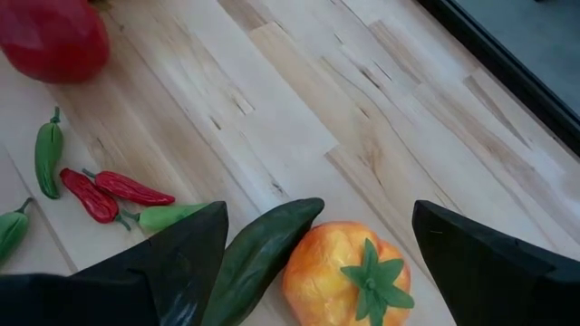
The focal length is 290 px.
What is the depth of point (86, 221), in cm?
20.7
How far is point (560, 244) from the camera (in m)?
0.283
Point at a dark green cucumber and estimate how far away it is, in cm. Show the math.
Location: (256, 256)
Edges: (233, 241), (277, 274)
Apparent span = √((277 - 233)² + (274 - 241)²) = 55 px
True span ≈ 3.9 cm
Depth = focal length × true span / apparent span = 290 × 3.9 / 55 = 20.6 cm
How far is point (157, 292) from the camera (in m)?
0.062
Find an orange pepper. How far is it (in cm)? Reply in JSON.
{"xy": [321, 292], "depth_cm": 16.6}
